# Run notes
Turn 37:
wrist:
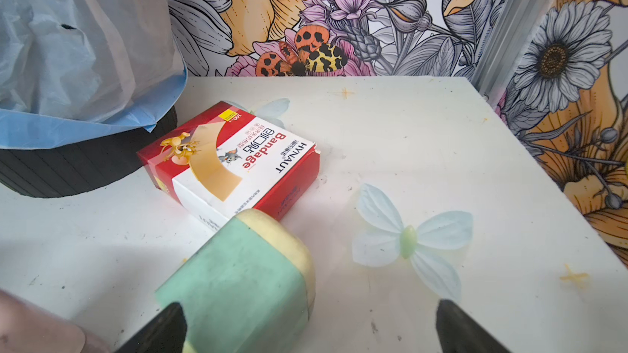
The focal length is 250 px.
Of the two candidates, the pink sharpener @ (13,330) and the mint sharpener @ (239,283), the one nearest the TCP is the mint sharpener.
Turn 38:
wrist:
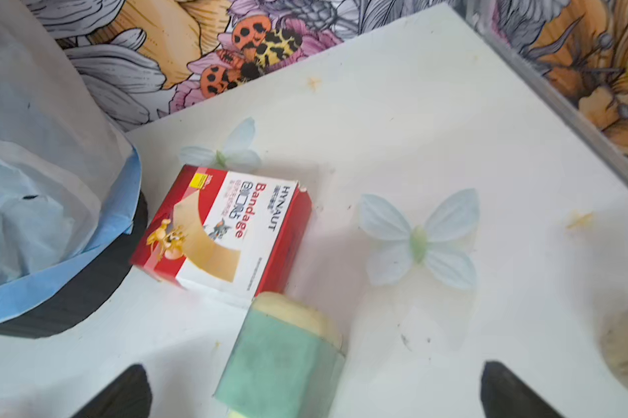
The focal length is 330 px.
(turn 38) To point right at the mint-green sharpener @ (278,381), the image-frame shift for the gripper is down.
